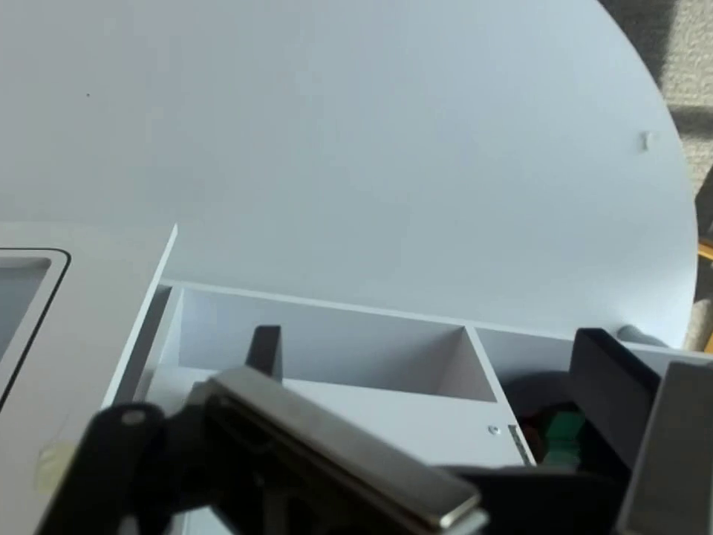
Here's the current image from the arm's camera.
How far is it from point (297, 88) over to point (108, 281)? [cm] Digits only. Answer: 20.6
Tell which is farther away: point (297, 88) or point (238, 275). Answer: point (238, 275)
Give me the direct distance from point (212, 32) to point (238, 275). [cm] Digits only. Answer: 21.0
Determine the distance from point (152, 348) to point (469, 287). [cm] Digits only. Answer: 30.3
